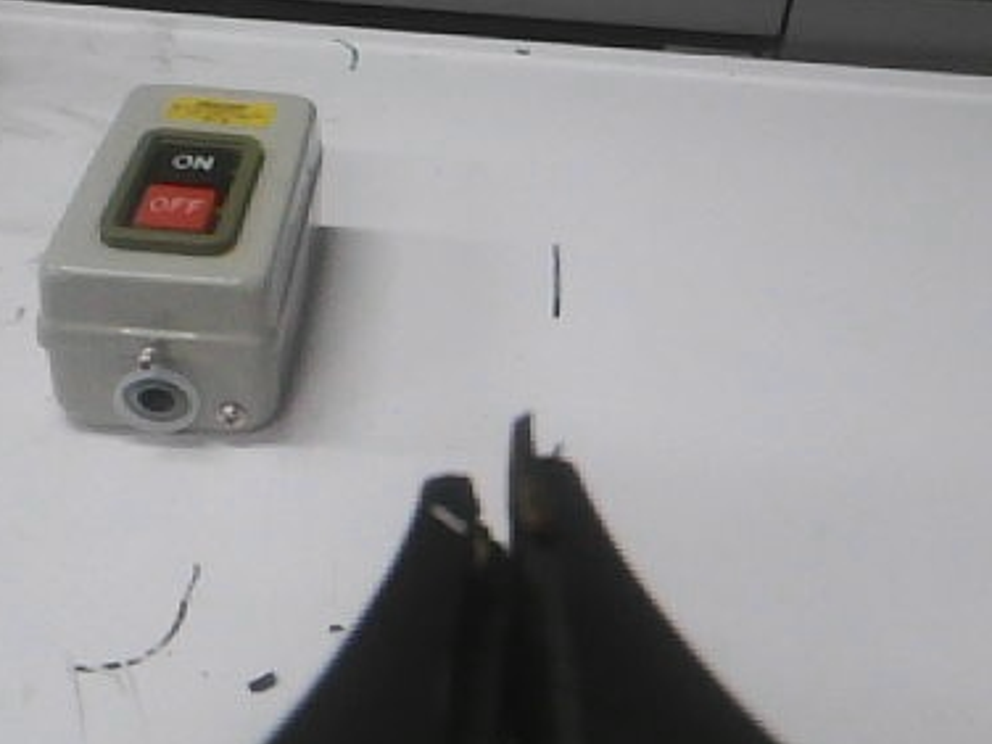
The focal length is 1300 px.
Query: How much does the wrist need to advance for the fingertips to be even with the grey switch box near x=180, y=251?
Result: Something like 19.1 centimetres.
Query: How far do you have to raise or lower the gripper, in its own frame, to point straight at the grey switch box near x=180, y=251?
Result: Go 4.7 centimetres down.
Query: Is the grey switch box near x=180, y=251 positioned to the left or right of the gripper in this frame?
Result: Going by the photo, left.
